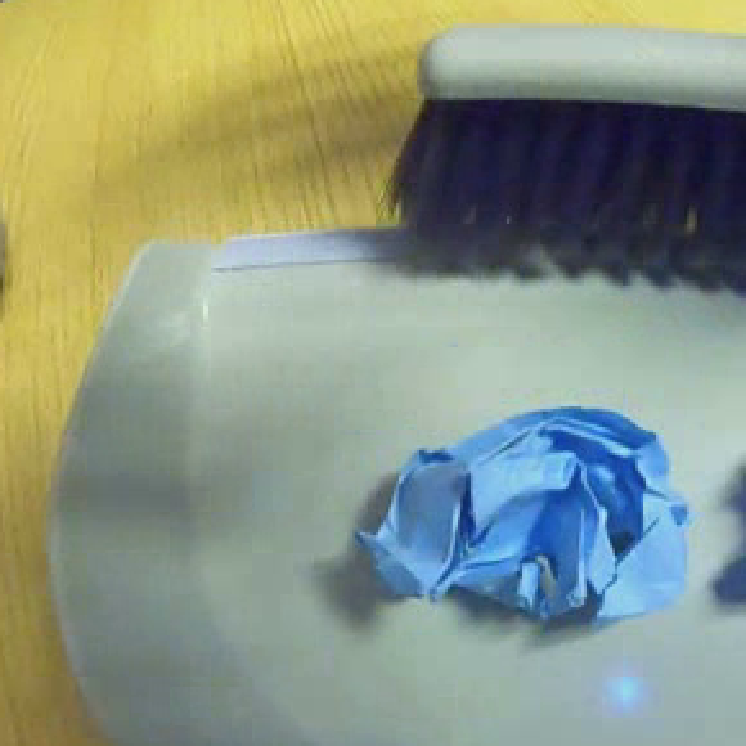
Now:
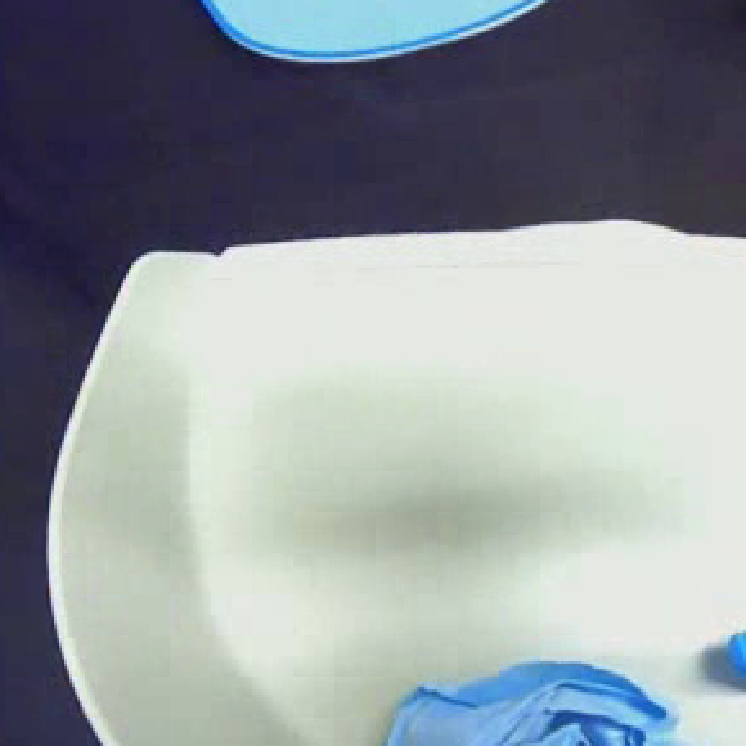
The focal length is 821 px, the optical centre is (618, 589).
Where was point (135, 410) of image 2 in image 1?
moved
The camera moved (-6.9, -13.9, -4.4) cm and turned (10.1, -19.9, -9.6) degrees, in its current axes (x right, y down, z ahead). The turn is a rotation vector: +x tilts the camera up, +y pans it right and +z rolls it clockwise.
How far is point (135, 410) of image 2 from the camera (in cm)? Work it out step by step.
Same point in image 1: it moved, so can't triangulate
Depth: about 13.5 cm
